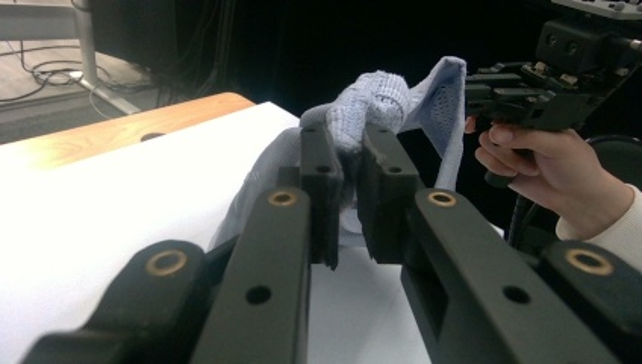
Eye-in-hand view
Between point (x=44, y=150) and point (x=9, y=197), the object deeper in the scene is point (x=44, y=150).
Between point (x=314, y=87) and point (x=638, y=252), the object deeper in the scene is point (x=314, y=87).
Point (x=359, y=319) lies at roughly 33.6 cm from the camera.
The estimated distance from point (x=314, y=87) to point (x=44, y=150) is 115.5 cm.
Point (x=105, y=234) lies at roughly 32.6 cm from the camera.
